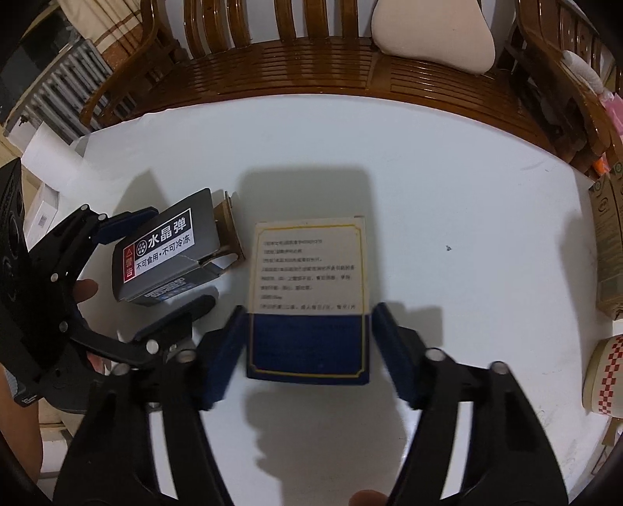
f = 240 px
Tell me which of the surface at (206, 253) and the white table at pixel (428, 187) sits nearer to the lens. the surface at (206, 253)
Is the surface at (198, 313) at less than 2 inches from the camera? no
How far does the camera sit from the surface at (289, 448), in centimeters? 10.5 centimeters
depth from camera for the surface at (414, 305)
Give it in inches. 4.9 inches
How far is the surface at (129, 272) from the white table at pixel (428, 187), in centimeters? 21.6 centimeters
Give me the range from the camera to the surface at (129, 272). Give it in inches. 5.1 inches
